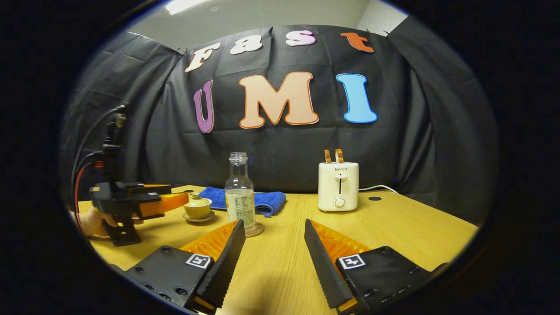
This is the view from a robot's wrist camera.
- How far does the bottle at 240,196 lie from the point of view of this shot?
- 11.2 in.
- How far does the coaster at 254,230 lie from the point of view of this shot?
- 12.5 in.
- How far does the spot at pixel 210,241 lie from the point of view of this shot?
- 3.6 in.
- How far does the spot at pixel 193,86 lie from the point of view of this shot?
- 30.2 in.
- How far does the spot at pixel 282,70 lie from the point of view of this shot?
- 26.5 in.
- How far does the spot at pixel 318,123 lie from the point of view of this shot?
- 25.5 in.
